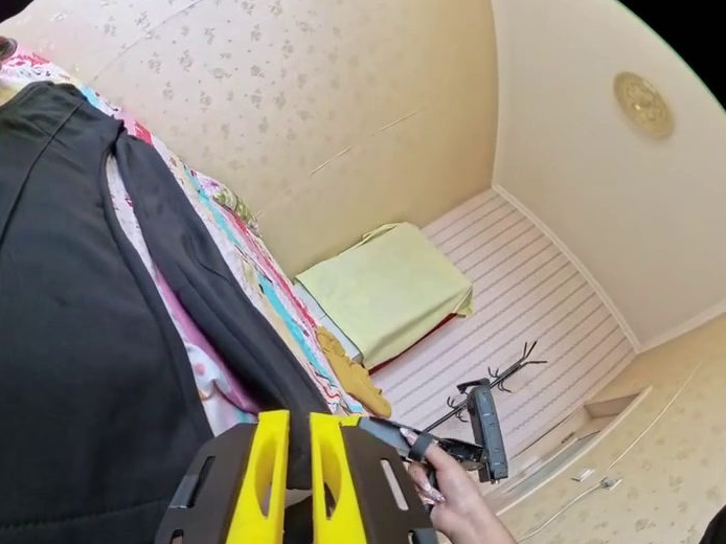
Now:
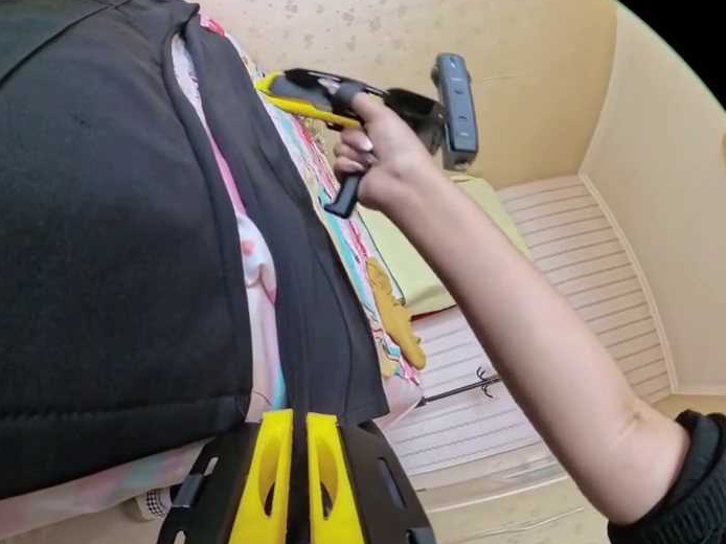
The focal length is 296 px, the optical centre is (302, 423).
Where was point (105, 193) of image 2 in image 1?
[94, 361]
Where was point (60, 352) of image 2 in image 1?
[92, 475]
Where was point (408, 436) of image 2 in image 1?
hidden
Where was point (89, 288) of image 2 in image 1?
[101, 431]
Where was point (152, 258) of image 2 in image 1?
[135, 402]
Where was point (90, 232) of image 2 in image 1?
[92, 393]
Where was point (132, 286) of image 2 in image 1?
[126, 424]
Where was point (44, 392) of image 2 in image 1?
[87, 501]
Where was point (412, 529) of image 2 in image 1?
on the gripper
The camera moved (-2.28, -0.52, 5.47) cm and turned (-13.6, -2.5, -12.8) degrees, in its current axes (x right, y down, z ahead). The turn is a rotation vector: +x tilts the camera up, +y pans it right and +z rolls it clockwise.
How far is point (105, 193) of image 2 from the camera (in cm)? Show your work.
Match in image 1: (94, 361)
Lens distortion: too large to triangulate
Depth ≈ 7.5 cm
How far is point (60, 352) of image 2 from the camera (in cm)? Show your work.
Match in image 1: (92, 475)
Lens distortion: too large to triangulate
Depth ≈ 6.9 cm
